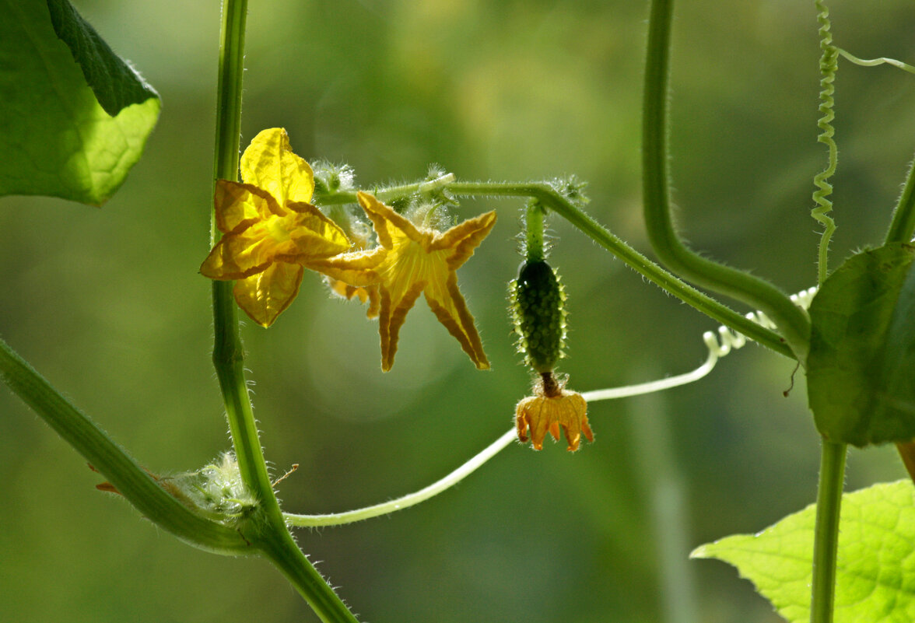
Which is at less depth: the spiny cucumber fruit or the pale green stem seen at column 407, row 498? The spiny cucumber fruit.
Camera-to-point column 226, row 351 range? 21.4 centimetres.
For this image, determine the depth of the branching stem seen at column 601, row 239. 21.0 centimetres.
